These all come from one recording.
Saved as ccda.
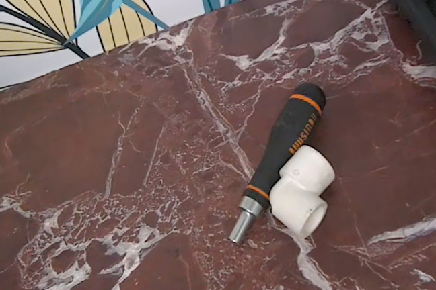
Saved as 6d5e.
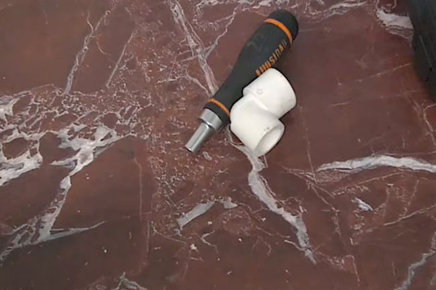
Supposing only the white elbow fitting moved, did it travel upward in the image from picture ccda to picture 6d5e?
yes
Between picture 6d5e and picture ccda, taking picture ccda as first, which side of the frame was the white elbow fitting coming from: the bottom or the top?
the bottom
